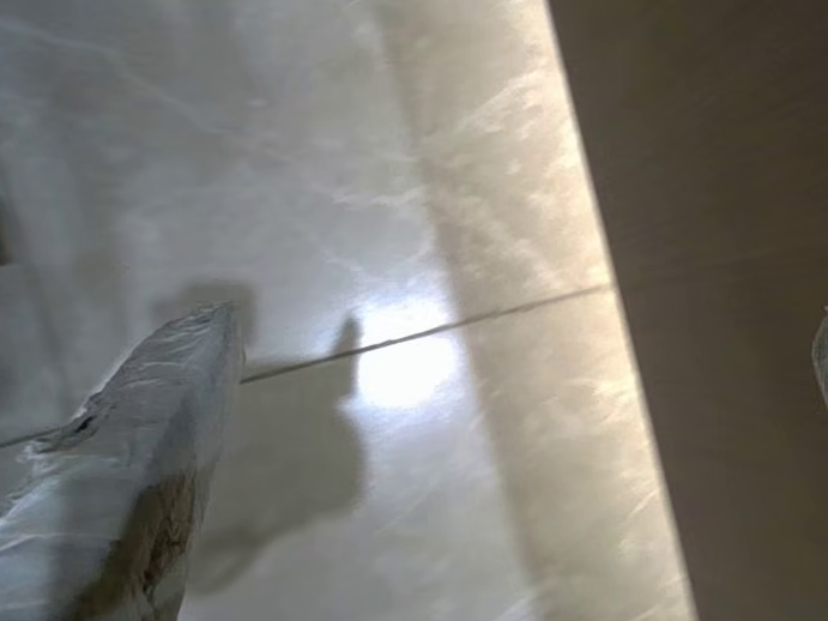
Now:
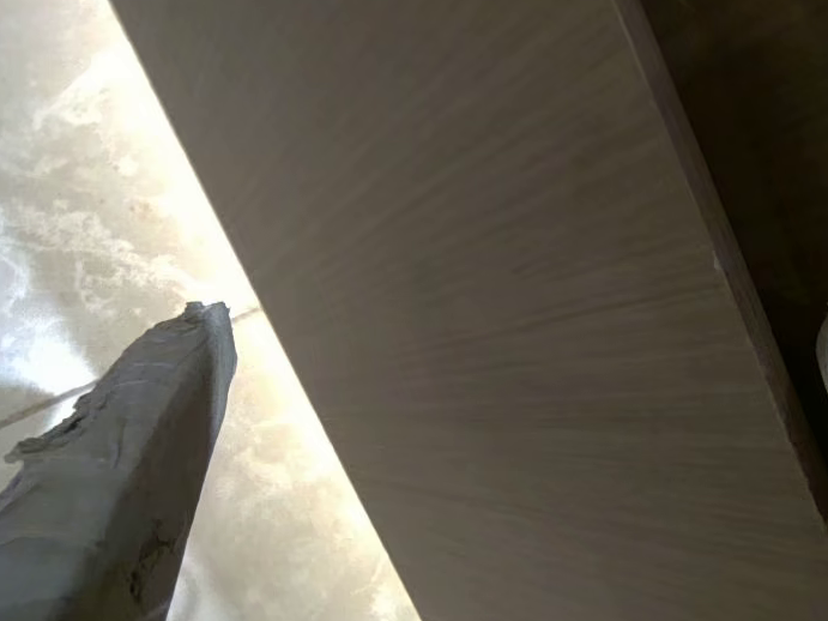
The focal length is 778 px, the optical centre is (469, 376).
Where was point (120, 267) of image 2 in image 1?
[494, 242]
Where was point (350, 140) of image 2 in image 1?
[736, 229]
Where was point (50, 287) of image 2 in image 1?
[445, 248]
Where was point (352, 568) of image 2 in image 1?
[613, 508]
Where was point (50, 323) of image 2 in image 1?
[440, 274]
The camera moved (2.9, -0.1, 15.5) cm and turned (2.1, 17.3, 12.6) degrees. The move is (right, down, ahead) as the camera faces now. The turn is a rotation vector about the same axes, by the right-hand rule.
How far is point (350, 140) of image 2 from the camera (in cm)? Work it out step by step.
Same point in image 1: (736, 229)
Lens distortion: small
Without the rotation = (736, 229) rotated by (-2.1, -17.3, -12.6) degrees = (459, 238)
Parallax in x = 459 - 350 = 109 px
Pixels from centre = 459 - 469 = -10 px
Depth = (focal length * move right - pixels from centre * move ahead) / parallax = (778 * 2.9 - (-10) * 15.5) / 109 = (2256.2 - (-155)) / 109 = 2411.2 / 109 = 22.1 cm
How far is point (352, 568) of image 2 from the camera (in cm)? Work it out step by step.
Same point in image 1: (613, 508)
Lens distortion: small
Without the rotation = (613, 508) rotated by (-2.1, -17.3, -12.6) degrees = (406, 527)
Parallax in x = 406 - 352 = 54 px
Pixels from centre = 406 - 469 = -63 px
Depth = (focal length * move right - pixels from centre * move ahead) / parallax = (778 * 2.9 - (-63) * 15.5) / 54 = (2256.2 - (-976.5)) / 54 = 3232.7 / 54 = 59.9 cm
